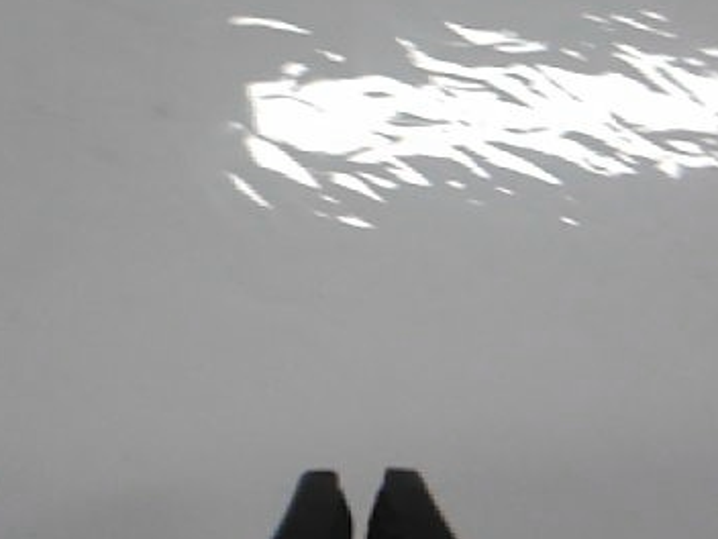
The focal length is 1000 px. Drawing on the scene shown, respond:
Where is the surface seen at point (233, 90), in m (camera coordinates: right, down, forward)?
(-0.028, -0.040, 0.227)

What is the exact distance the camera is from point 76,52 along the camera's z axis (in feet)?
0.73

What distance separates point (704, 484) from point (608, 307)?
0.141ft

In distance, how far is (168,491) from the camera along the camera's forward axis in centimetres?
20.0

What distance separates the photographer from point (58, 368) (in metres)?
0.20

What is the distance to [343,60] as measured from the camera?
0.23 m

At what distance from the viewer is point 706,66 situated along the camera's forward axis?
0.823 feet

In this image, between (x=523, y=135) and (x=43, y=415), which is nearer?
(x=43, y=415)

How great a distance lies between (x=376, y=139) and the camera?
0.23 metres

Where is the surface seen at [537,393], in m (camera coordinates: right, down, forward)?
(0.039, 0.027, 0.218)

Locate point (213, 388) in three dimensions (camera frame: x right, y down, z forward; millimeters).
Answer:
(-30, 25, 207)

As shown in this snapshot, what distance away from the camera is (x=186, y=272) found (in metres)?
0.21

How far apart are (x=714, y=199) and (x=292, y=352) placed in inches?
4.26

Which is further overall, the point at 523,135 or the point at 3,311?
the point at 523,135

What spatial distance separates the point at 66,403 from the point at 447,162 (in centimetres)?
9.9

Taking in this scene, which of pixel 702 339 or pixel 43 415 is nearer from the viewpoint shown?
pixel 43 415

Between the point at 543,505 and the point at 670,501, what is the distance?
1.10 inches

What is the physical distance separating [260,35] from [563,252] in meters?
0.09

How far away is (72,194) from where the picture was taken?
0.21 metres

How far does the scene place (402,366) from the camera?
215 millimetres

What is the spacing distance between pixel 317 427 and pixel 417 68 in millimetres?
88
